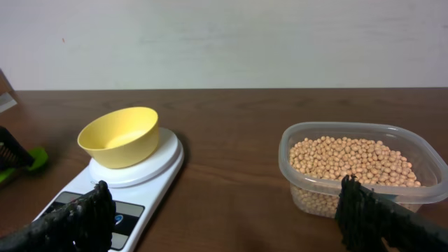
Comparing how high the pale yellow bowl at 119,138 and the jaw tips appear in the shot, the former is higher.
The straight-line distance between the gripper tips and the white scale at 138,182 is 243 millimeters.
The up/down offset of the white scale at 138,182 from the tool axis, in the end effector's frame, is 127 millimeters down.
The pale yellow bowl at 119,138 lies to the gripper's left.
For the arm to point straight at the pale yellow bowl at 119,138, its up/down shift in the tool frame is 109 millimeters down.
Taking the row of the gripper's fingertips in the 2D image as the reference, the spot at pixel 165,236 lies below it.
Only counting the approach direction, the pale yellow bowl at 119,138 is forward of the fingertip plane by 264 millimeters.
